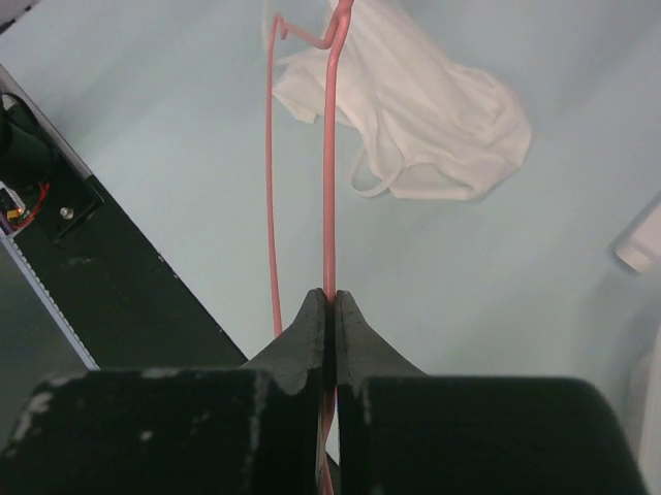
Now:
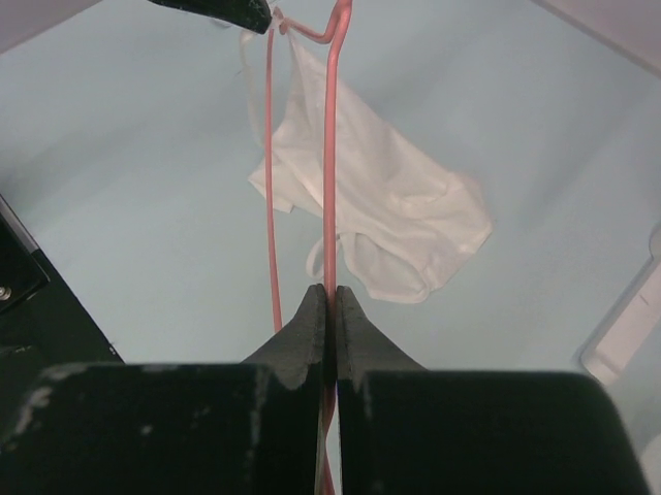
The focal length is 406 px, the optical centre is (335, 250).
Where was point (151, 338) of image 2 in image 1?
[192, 246]
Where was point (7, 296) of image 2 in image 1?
[71, 215]
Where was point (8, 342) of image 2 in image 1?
[77, 254]
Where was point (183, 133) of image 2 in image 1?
[208, 55]
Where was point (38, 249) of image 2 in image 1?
[92, 174]
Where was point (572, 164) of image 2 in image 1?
[621, 44]
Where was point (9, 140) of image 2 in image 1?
[57, 79]
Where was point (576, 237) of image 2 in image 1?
[619, 125]
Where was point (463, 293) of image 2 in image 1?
[489, 190]
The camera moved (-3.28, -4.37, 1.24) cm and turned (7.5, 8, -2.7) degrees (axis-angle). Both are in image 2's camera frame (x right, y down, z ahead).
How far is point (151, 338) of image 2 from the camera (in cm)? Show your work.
In image 1: (192, 246)
Lens distortion: small
Corrected for the turn = (192, 246) rotated by (-7.5, -8, 2.7) degrees = (122, 292)
Parallax in y = 292 - 338 = -46 px
Pixels from centre = 292 - 250 = 42 px
Depth = (focal length × move down - pixels from centre × move ahead) / parallax = (406 × (-4.37) - 42 × 1.24) / (-46) = (-1774.22 - 52.08) / (-46) = -1826.3 / (-46) = 39.7 cm
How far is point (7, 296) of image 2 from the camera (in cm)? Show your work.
In image 1: (71, 215)
Lens distortion: small
Corrected for the turn = (71, 215) rotated by (-7.5, -8, 2.7) degrees = (-16, 252)
Parallax in y = 252 - 296 = -44 px
Pixels from centre = 252 - 250 = 2 px
Depth = (focal length × move down - pixels from centre × move ahead) / parallax = (406 × (-4.37) - 2 × 1.24) / (-44) = (-1774.22 - 2.48) / (-44) = -1776.7 / (-44) = 40.4 cm
